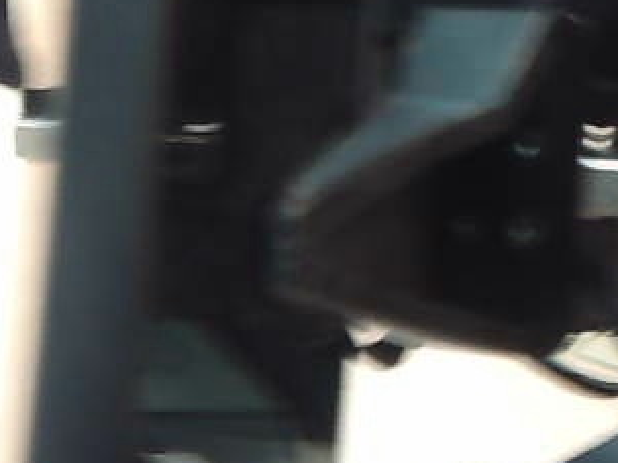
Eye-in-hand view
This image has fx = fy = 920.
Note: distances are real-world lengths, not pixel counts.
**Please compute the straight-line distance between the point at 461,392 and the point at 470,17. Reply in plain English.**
Roughly 29.6 inches in a straight line.

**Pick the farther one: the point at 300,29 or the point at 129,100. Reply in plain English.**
I'd go with the point at 300,29.

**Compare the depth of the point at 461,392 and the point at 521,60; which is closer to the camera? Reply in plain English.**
Pretty sure it's the point at 521,60.

